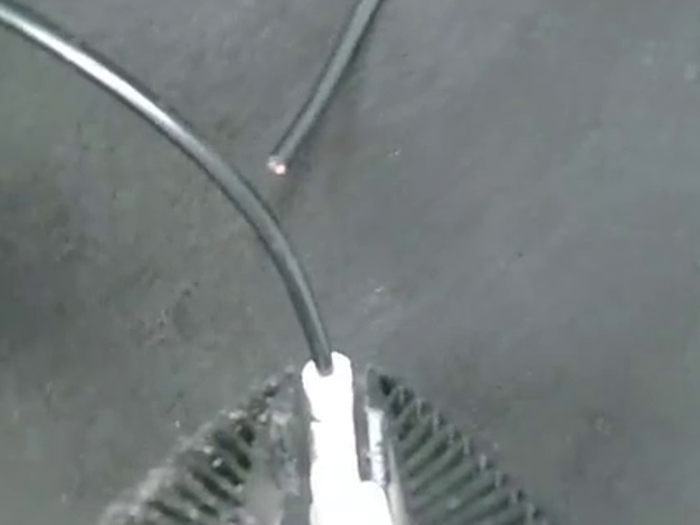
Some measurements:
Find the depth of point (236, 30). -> Around 0.188 m.
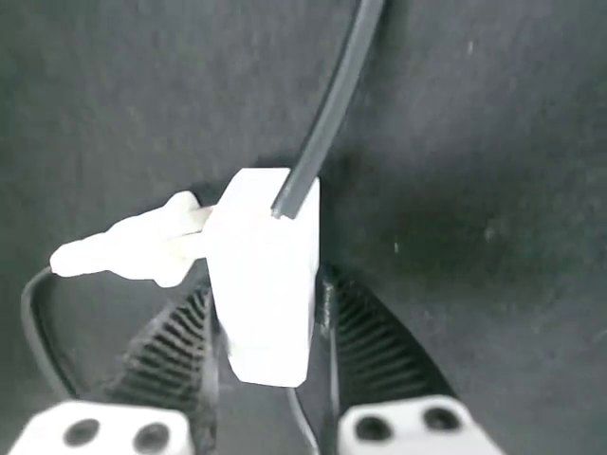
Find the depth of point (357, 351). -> Around 0.096 m.
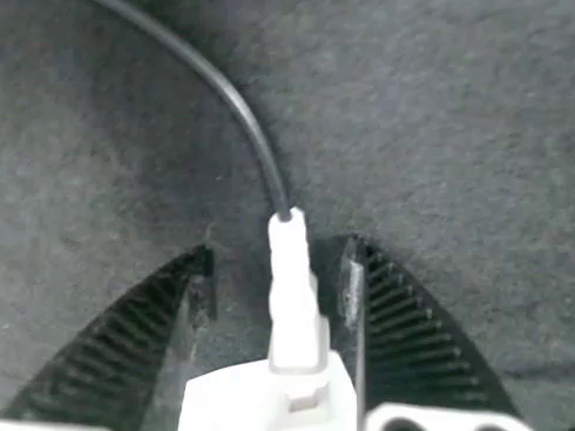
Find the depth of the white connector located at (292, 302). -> Around 0.136 m.
